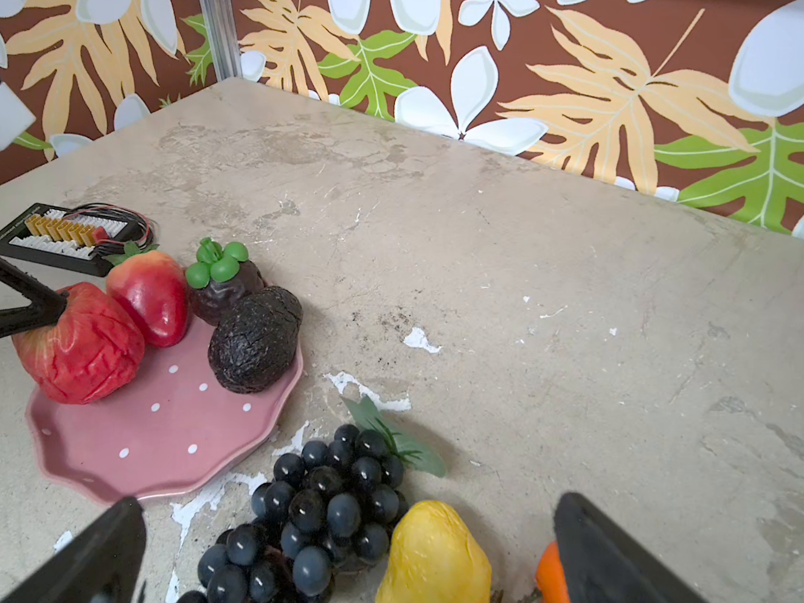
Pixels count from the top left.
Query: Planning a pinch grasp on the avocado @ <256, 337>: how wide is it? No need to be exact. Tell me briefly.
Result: The avocado @ <256, 337> measures 2 inches across.
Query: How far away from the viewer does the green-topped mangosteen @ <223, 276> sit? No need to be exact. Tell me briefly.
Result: Seen from the camera, the green-topped mangosteen @ <223, 276> lies at a depth of 12 inches.
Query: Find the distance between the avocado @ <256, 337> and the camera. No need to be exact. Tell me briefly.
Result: The depth of the avocado @ <256, 337> is 11 inches.
